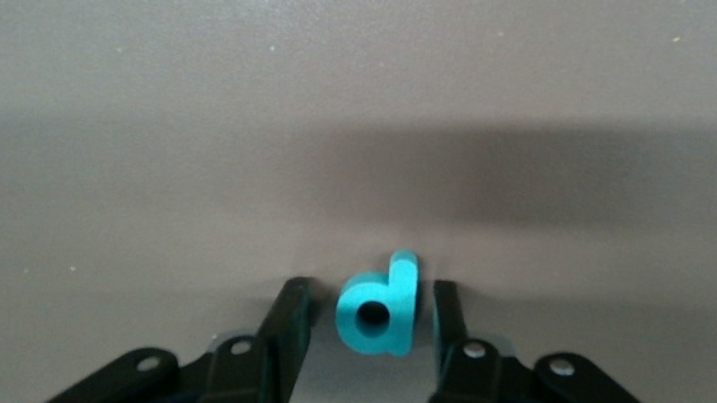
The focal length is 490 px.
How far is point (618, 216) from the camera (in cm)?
14.9
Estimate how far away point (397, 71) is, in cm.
14.6
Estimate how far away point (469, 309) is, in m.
0.155
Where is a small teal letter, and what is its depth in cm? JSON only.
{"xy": [376, 301], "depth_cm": 15.4}
